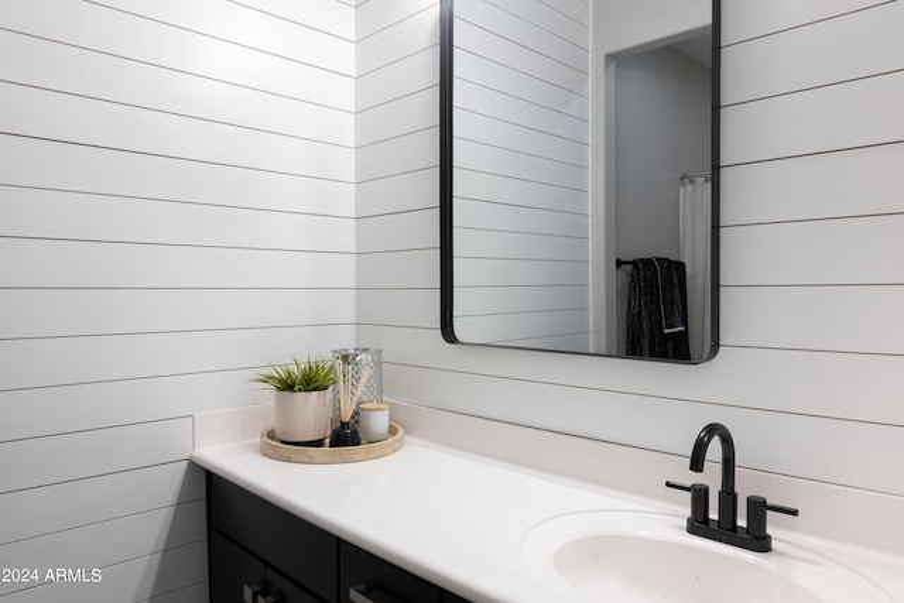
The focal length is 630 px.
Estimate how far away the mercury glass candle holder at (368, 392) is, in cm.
161.8
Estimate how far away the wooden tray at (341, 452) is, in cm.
146.2
